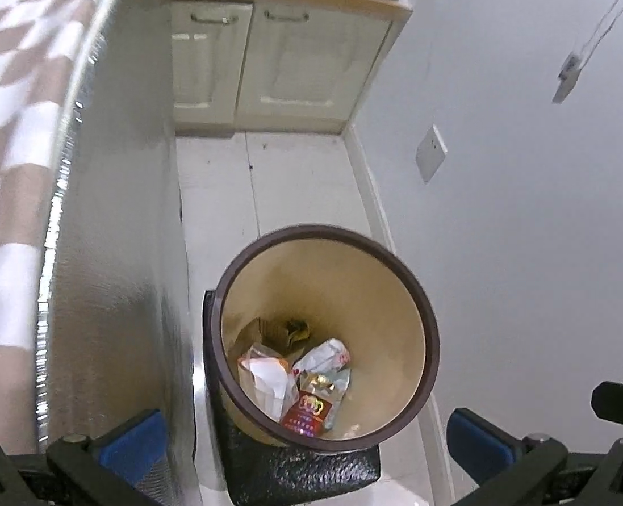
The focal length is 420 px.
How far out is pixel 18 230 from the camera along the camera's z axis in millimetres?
132

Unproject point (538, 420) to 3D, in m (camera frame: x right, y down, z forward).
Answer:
(0.370, 0.257, 0.573)

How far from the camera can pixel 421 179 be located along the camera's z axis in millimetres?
914

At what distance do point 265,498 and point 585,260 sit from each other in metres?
0.582

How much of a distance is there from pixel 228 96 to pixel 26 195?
39.66 inches

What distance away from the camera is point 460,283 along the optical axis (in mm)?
791

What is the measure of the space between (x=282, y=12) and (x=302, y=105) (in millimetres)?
330

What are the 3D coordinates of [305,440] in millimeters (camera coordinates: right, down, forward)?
(-5, 168, 354)

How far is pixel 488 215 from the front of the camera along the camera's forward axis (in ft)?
2.325

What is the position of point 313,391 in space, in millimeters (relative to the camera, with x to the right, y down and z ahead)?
(3, 185, 547)

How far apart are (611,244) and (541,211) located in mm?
142

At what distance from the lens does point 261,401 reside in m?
0.536

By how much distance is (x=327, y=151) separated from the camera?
125.2 centimetres

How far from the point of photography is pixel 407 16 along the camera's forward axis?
0.901 meters

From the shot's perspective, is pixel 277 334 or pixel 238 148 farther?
pixel 238 148

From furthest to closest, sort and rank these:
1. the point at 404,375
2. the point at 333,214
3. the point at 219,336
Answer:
1. the point at 333,214
2. the point at 404,375
3. the point at 219,336

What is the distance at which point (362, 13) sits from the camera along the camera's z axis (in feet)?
2.934

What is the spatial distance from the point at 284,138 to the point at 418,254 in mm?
556

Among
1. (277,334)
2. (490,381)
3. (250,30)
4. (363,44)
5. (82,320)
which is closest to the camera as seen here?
(82,320)

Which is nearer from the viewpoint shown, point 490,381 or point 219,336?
point 219,336

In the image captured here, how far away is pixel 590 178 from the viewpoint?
48.7 centimetres

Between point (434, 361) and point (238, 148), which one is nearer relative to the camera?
point (434, 361)

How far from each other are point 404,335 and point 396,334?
0.048ft
